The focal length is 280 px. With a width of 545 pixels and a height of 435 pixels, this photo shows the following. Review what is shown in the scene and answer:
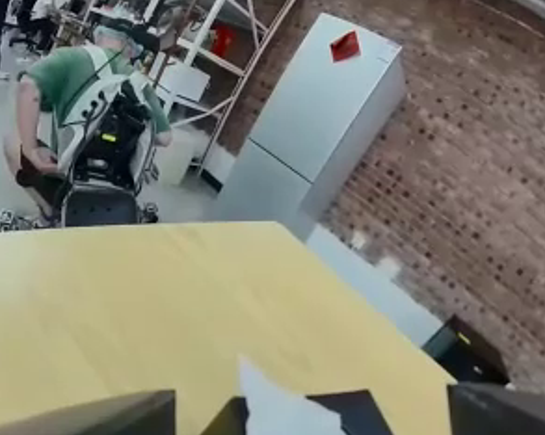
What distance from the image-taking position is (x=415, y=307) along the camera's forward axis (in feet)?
5.52

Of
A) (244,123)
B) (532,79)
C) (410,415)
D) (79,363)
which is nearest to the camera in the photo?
(79,363)

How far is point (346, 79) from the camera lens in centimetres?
131.9

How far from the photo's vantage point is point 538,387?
1.17 metres

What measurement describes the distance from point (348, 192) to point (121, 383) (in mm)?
1907

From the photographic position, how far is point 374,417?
151 mm

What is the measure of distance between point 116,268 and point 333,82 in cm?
139.8

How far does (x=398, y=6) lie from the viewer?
1685mm

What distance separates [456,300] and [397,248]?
0.54 metres

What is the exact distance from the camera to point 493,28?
1352 millimetres

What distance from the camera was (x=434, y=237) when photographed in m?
1.63

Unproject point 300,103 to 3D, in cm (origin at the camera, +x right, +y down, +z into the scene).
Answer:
(13.7, -61.2, 145.4)

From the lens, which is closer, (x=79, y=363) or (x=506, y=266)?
(x=79, y=363)

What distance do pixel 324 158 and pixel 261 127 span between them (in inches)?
16.81

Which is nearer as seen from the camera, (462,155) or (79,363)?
(79,363)

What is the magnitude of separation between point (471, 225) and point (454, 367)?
0.88m

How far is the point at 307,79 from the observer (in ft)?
4.68

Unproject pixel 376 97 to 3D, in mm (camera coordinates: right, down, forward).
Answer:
(524, -639, 1356)

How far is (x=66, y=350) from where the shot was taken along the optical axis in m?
0.17

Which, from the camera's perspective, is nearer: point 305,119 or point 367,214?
point 305,119

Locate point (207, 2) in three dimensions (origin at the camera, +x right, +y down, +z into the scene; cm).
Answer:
(-57.0, -175.1, 204.1)

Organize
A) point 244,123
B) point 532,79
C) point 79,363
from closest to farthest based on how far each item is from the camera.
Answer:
point 79,363 < point 532,79 < point 244,123

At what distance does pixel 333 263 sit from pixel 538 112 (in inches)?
67.93
